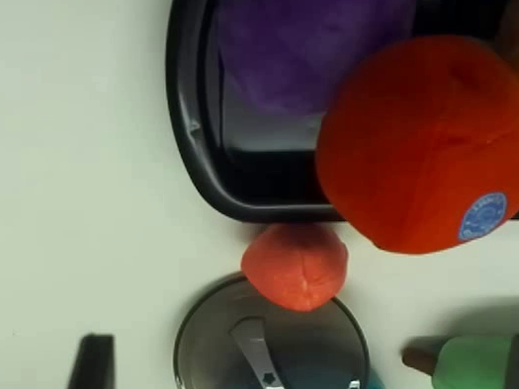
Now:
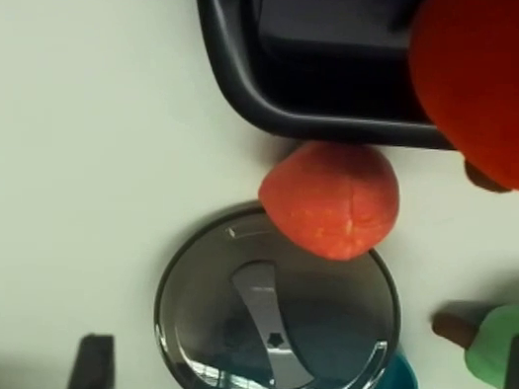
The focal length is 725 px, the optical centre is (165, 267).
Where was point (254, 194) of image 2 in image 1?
[238, 267]
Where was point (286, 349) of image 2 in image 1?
[278, 386]
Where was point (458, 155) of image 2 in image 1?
hidden
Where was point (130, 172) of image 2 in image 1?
[144, 257]
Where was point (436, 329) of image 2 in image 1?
[405, 361]
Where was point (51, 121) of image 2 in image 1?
[81, 225]
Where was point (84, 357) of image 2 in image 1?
on the gripper
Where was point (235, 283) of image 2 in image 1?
[234, 337]
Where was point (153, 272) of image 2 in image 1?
[170, 334]
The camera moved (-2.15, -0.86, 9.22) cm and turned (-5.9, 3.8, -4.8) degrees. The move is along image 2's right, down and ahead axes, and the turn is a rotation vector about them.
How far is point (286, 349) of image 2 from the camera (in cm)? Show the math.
Match in image 1: (278, 386)
Lens distortion: small
Without the rotation = (278, 386) rotated by (5.9, -3.8, 4.8) degrees = (221, 317)
Disparity in x = 221 - 286 = -65 px
Pixels from centre = 221 - 165 = 56 px
Depth = (focal length * move right - pixels from centre * move ahead) / disparity = (725 * (-2.15) - 56 * 9.22) / (-65) = (-1558.75 - 516.32) / (-65) = -2075.07 / (-65) = 31.9 cm
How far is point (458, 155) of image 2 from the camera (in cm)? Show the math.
Match in image 1: hidden, so can't triangulate
Depth ≈ 30.2 cm
